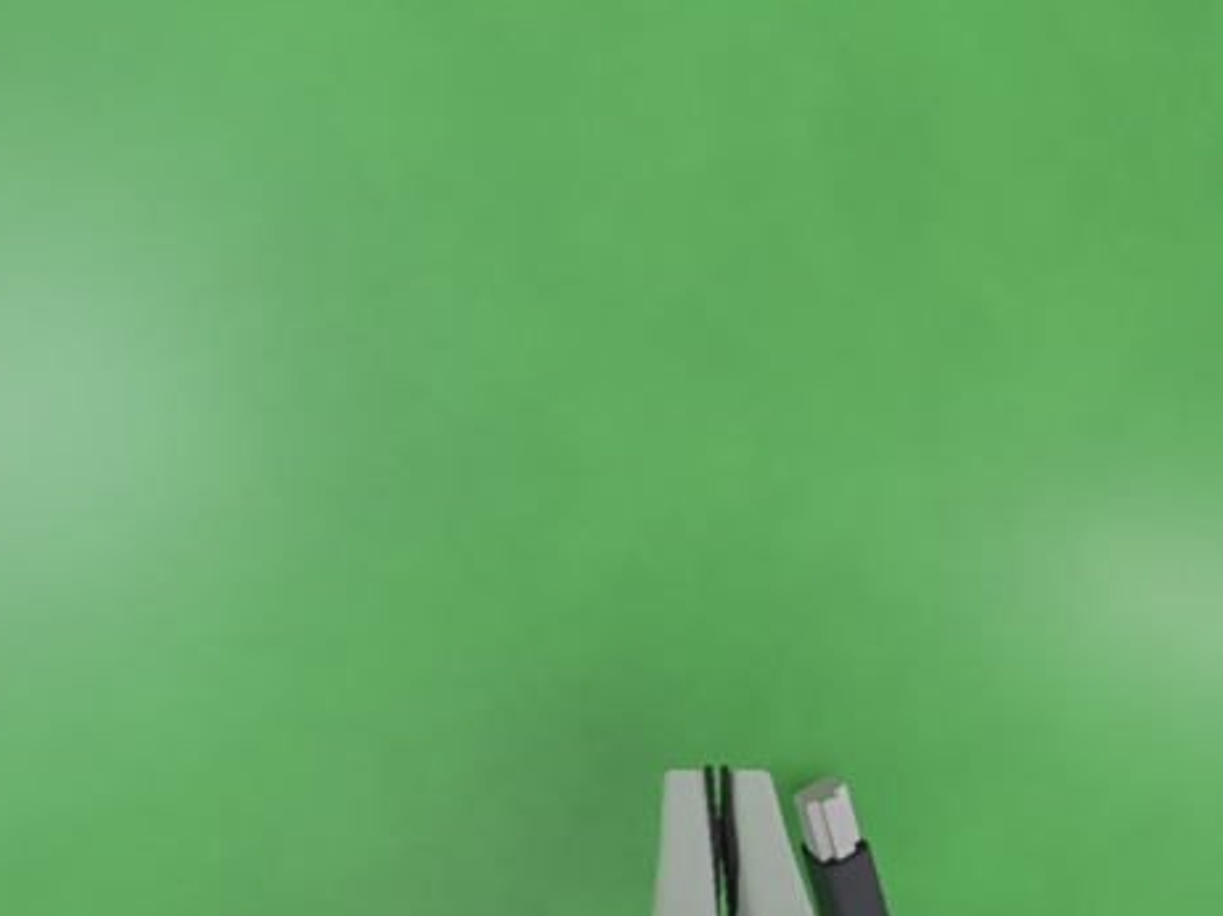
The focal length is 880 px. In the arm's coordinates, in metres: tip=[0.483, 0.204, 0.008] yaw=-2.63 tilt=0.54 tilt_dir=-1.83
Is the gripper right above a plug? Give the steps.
Plug: at (845, 885)
Where the gripper would land: (578, 664)
Offset right in the image ≈ 0.062 m
Offset up in the image ≈ -0.057 m
Image right, in the arm's axes = (cos(yaw), sin(yaw)) = (cos(-2.63), sin(-2.63)) = (-0.872, -0.490)
Image up, in the arm's axes = (-sin(yaw), cos(yaw)) = (0.490, -0.872)
Move = offset right × image right + offset up × image up = 0.062 × (-0.872, -0.490) + (-0.057) × (0.490, -0.872) = (-0.082, 0.019) m
New position = tip + move = (0.483, 0.204) + (-0.082, 0.019) = (0.401, 0.223) m
Distance to move = √((-0.082)² + 0.019²) = 0.084 m
Lined up (within 0.02 m)? 0.084 ≥ 0.02, so no
